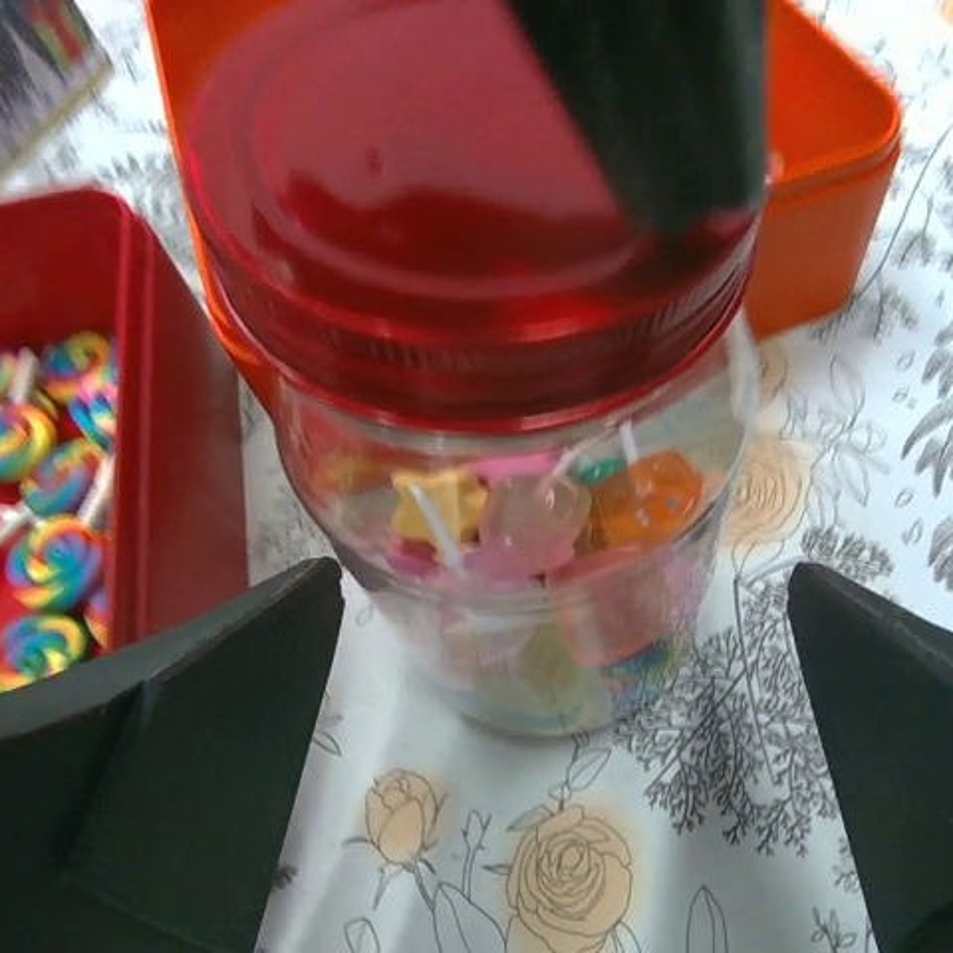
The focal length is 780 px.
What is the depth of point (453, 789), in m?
0.175
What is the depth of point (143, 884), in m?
0.082
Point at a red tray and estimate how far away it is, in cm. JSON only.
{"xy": [52, 267], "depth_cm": 21.6}
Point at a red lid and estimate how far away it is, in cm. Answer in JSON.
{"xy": [431, 259], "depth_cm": 7.2}
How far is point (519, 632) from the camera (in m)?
0.123
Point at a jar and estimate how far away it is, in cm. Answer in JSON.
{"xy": [515, 368], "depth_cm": 7.2}
